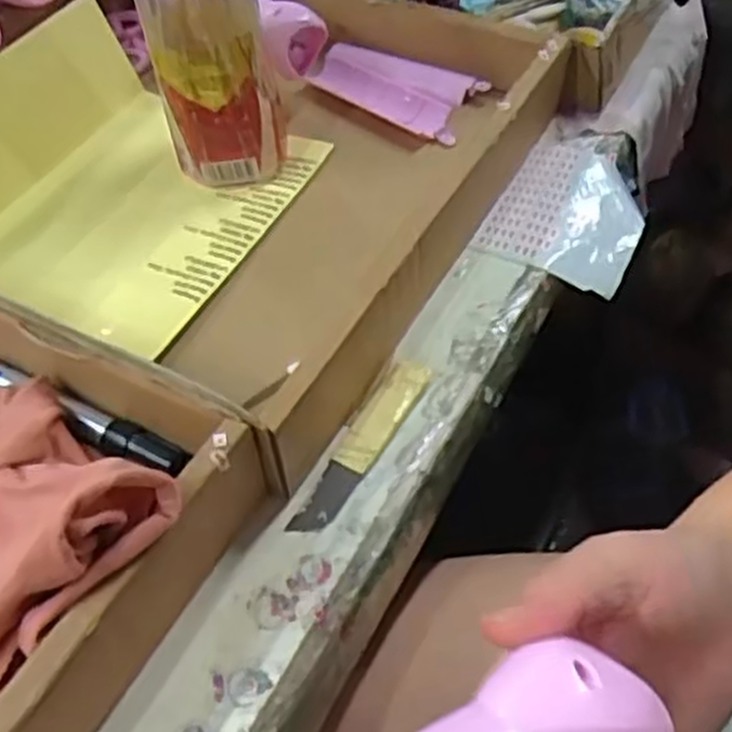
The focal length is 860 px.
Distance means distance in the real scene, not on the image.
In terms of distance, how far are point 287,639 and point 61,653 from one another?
94 mm

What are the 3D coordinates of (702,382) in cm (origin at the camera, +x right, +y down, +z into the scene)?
(41.2, 1.9, 103.3)

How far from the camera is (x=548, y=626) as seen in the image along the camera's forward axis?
0.832 ft

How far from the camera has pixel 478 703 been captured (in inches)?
9.32

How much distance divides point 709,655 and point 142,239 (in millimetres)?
370

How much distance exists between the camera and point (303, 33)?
540 millimetres

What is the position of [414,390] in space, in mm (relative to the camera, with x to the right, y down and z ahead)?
(25, 11, 430)

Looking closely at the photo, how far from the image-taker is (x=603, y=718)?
226mm

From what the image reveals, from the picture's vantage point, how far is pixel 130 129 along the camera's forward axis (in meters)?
0.566

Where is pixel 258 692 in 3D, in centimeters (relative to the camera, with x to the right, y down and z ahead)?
(-4.2, 12.7, 35.3)

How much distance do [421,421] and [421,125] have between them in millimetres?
226

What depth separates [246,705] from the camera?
0.350m

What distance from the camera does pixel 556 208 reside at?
509 mm

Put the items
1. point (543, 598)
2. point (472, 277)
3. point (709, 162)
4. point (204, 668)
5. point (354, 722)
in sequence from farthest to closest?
point (709, 162)
point (472, 277)
point (354, 722)
point (204, 668)
point (543, 598)

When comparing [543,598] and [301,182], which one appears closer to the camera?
[543,598]

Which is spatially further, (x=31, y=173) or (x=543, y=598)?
(x=31, y=173)

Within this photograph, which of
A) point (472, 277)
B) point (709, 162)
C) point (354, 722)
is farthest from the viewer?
point (709, 162)

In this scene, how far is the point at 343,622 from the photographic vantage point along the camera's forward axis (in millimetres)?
372

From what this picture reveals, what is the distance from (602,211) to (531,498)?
65.1 centimetres

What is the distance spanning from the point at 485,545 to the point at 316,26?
754 millimetres

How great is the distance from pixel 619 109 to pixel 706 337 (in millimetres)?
512

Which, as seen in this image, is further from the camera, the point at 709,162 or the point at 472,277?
the point at 709,162

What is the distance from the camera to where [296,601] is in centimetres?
37.5
